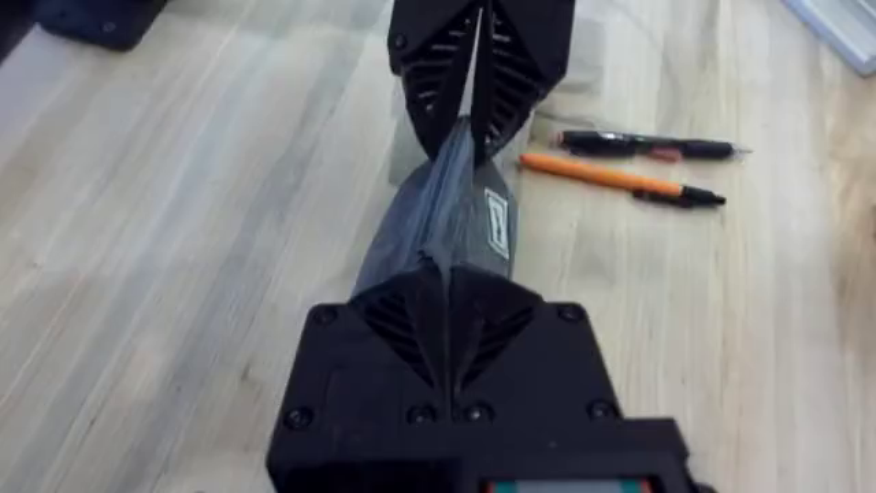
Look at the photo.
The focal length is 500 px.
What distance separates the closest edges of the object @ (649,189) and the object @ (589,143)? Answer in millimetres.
11
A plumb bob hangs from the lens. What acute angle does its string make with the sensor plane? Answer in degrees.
66
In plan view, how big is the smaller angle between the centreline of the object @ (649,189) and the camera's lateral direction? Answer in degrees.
12
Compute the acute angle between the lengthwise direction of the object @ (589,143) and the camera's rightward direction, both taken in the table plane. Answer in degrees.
2
